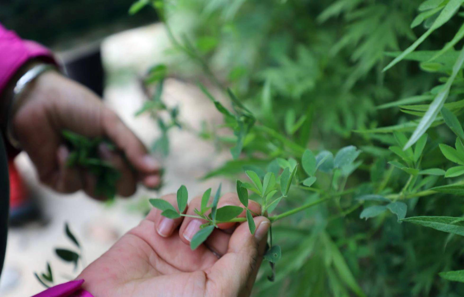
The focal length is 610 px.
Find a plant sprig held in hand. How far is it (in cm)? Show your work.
Location: (92, 162)
Edge pixels: (68, 130), (115, 194)
Apparent size = sqrt((115 - 68)^2 + (194 - 130)^2) = 79 px
Real size: about 6.1 cm
Depth = focal length * real size / apparent size = 610 * 6.1 / 79 = 47.1 cm
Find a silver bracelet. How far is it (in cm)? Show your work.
Location: (16, 94)
Edge pixels: (6, 138), (38, 64)
Apparent size = sqrt((38 - 6)^2 + (138 - 64)^2) = 81 px
Real size: about 6.1 cm
Depth = focal length * real size / apparent size = 610 * 6.1 / 81 = 45.9 cm
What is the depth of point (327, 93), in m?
0.531
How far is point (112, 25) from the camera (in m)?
0.630
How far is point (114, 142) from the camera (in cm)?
48.2
